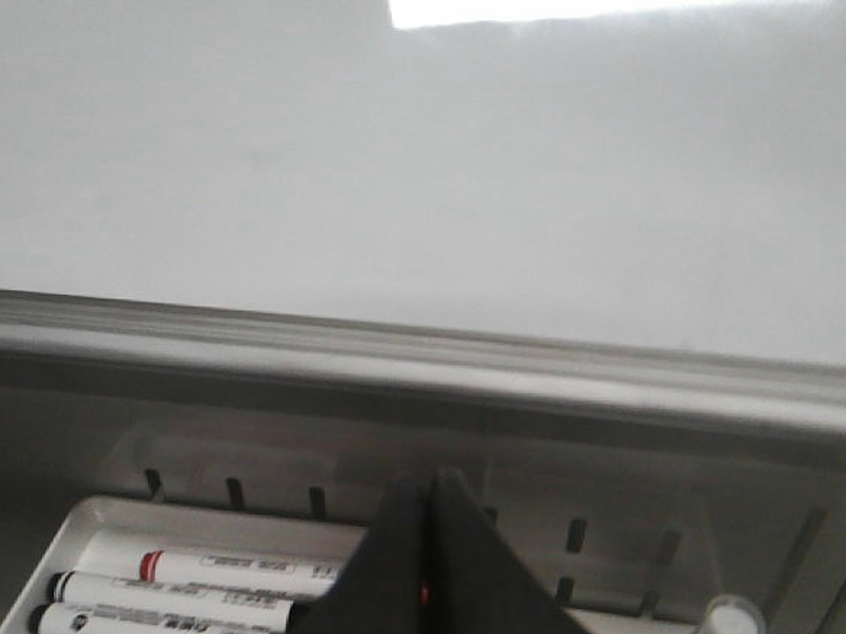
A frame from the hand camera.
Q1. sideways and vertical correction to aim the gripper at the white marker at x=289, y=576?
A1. Left: 6.2 centimeters, then down: 14.6 centimeters.

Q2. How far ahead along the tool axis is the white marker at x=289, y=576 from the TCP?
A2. 16.7 centimeters.

